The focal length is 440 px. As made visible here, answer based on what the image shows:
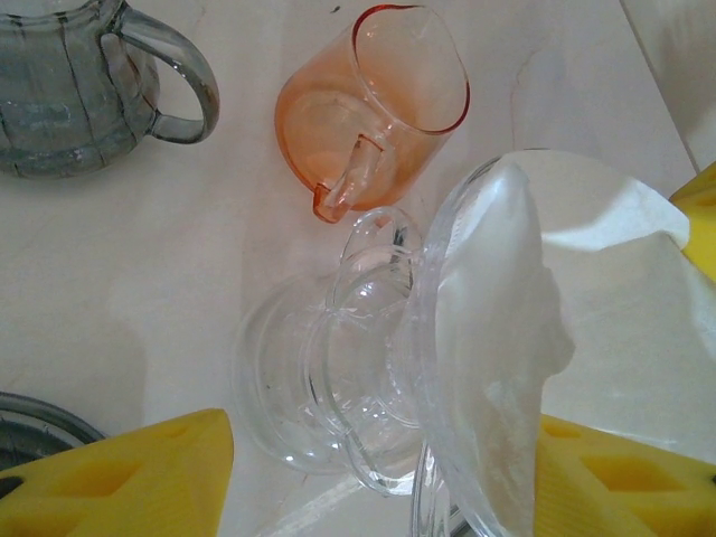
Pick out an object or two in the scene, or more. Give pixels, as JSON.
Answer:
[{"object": "white paper coffee filter", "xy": [559, 291]}]

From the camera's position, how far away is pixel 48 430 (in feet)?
0.600

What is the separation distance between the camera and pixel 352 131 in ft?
0.757

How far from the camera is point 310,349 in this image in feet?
0.820

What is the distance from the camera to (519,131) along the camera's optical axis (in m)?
0.398

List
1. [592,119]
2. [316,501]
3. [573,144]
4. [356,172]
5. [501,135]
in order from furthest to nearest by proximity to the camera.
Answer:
1. [592,119]
2. [573,144]
3. [501,135]
4. [316,501]
5. [356,172]

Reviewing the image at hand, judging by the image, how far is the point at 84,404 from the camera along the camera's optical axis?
0.647 ft

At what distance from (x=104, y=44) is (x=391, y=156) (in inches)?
5.26

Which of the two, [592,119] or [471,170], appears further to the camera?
[592,119]

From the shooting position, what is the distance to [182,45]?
173 millimetres

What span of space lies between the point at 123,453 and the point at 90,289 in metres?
0.166

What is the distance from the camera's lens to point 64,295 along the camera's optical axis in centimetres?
20.4

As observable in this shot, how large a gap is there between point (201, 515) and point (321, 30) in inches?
12.65

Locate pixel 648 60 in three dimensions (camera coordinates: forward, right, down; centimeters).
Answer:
(56.8, 37.9, -27.0)

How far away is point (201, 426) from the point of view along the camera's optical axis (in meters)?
0.081

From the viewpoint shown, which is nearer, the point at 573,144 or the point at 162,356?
the point at 162,356

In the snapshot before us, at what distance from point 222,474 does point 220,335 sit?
0.494 feet

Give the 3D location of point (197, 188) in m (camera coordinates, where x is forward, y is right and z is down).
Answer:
(0.246, -0.090, -0.045)
